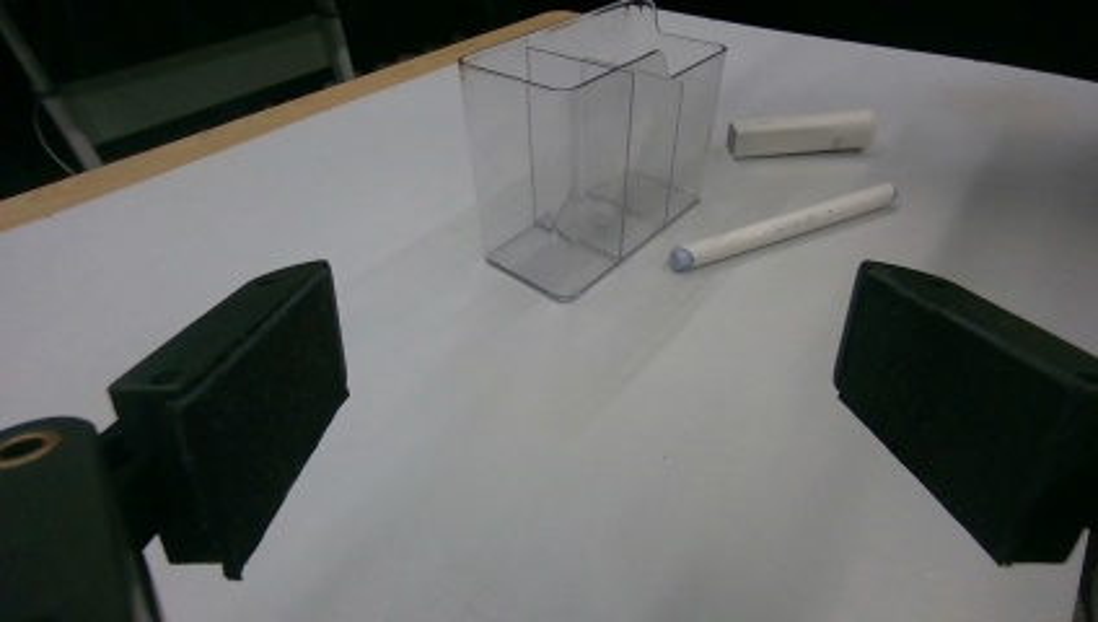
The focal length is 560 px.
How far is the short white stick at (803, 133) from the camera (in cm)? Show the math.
Physical span ~ 9.2 cm
Edges: (728, 139), (873, 129)
Span in the image = sqrt((873 - 728)**2 + (139 - 129)**2) = 145 px
Depth = focal length * physical span / span in the image = 560 * 9.2 / 145 = 35.5 cm
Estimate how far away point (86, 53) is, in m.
1.457
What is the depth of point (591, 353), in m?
0.244
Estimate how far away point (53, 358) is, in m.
0.253
